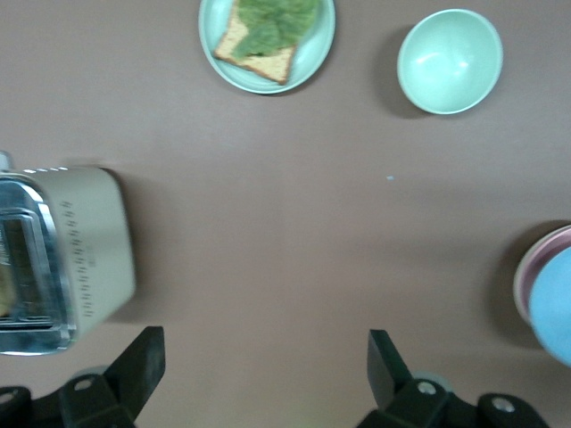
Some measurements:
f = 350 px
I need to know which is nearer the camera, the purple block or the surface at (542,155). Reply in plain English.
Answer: I'd need a view that shows the purple block, and this one doesn't.
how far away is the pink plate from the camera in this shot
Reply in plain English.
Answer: As far as I can tell, the pink plate is 52.5 cm from the camera.
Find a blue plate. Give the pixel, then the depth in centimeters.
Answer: (555,308), 51.8 cm
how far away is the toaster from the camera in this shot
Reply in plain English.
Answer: The toaster has a depth from the camera of 45.6 cm.
